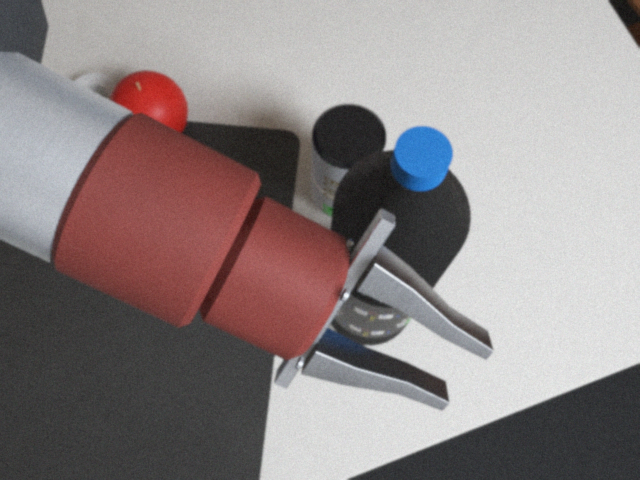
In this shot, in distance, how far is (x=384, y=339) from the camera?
22.18 inches

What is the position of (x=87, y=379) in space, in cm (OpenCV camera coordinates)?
(-21.9, 13.2, 56.9)

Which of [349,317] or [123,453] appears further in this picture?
[123,453]

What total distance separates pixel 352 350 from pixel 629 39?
25.80 inches

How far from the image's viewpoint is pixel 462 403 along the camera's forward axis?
22.36 inches

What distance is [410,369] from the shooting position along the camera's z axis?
0.244 meters

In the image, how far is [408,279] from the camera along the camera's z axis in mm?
219

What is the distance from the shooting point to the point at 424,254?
35.6cm

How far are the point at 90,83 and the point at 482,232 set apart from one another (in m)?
0.452

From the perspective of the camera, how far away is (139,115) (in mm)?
206

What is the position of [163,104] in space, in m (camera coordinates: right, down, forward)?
(-0.155, -0.134, 0.597)

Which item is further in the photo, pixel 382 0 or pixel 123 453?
pixel 382 0

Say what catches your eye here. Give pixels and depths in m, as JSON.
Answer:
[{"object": "can", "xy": [341, 147], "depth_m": 0.522}]

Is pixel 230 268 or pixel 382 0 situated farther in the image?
pixel 382 0

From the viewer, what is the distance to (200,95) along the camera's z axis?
679 millimetres

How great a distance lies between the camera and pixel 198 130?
66.3 centimetres

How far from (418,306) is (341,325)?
33.6cm

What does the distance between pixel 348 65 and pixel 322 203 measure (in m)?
0.189
